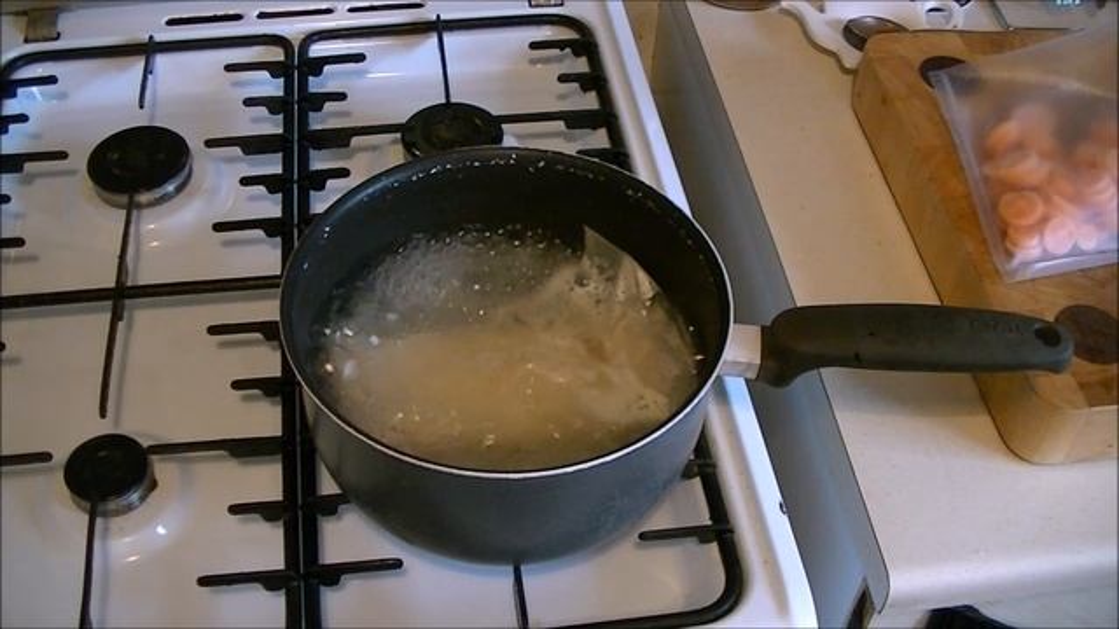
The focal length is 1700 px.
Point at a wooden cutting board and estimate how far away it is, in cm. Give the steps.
Position in the image: (969, 262)
Endpoints: (878, 35), (1091, 455)
Size in pixels = sqrt((1091 - 878)**2 + (455 - 35)**2) = 471 px
Physical size ~ 24.4 cm
Depth = focal length * physical size / size in pixels = 1700 * 24.4 / 471 = 88.1 cm
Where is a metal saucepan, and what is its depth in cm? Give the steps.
Position in the image: (672, 266)
Endpoints: (287, 350), (1070, 343)
Size in pixels = sqrt((1070 - 287)**2 + (350 - 343)**2) = 783 px
Physical size ~ 36.9 cm
Depth = focal length * physical size / size in pixels = 1700 * 36.9 / 783 = 80.1 cm
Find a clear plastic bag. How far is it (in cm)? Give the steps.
Position in the image: (1041, 151)
Endpoints: (1032, 46), (1051, 273)
Size in pixels = sqrt((1051 - 1032)**2 + (273 - 46)**2) = 228 px
Physical size ~ 11.8 cm
Depth = focal length * physical size / size in pixels = 1700 * 11.8 / 228 = 88.0 cm
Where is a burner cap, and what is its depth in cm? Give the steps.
Position in the image: (140, 166)
Endpoints: (90, 175), (189, 156)
Size in pixels = sqrt((189 - 90)**2 + (175 - 156)**2) = 101 px
Physical size ~ 5.8 cm
Depth = focal length * physical size / size in pixels = 1700 * 5.8 / 101 = 97.6 cm
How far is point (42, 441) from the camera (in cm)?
86.9
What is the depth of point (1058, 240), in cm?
85.3
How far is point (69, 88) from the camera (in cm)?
102.2
